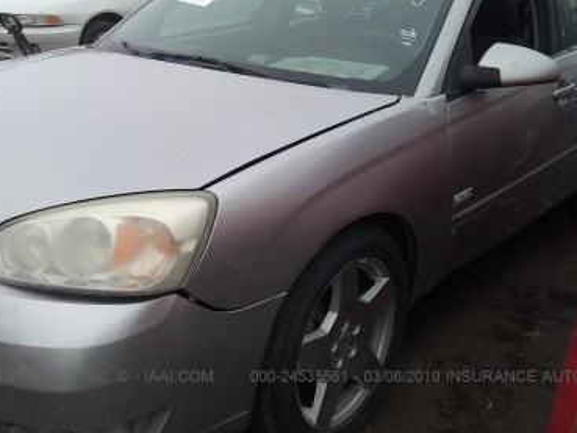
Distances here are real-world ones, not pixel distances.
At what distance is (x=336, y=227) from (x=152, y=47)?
141cm

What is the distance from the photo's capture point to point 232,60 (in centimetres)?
263

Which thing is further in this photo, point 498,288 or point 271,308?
point 498,288

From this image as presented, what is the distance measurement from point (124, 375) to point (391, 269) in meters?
1.06

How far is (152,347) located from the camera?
61.9 inches

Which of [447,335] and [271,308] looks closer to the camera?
[271,308]

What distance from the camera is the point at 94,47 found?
305cm

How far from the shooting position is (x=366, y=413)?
7.74ft

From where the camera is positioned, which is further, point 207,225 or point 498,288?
point 498,288

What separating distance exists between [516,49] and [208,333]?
160 cm

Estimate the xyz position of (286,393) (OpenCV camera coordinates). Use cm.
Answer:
(-1, 50, 194)

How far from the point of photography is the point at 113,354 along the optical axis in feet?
4.98

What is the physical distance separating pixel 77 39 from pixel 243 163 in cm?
602

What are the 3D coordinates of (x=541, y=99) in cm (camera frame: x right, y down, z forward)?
(108, -51, 297)

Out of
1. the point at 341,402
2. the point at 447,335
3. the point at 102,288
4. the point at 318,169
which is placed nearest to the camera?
the point at 102,288

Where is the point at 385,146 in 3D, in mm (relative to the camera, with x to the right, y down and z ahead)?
(302, -222, 2143)

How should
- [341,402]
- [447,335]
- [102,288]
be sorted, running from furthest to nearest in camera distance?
[447,335]
[341,402]
[102,288]

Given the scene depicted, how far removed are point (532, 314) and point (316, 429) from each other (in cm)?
152

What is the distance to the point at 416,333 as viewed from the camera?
2.99 m

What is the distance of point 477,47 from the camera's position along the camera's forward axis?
2.81 metres

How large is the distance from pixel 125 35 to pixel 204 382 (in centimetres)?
193

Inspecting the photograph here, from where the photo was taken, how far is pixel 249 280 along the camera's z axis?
174cm

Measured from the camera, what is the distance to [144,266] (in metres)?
1.60
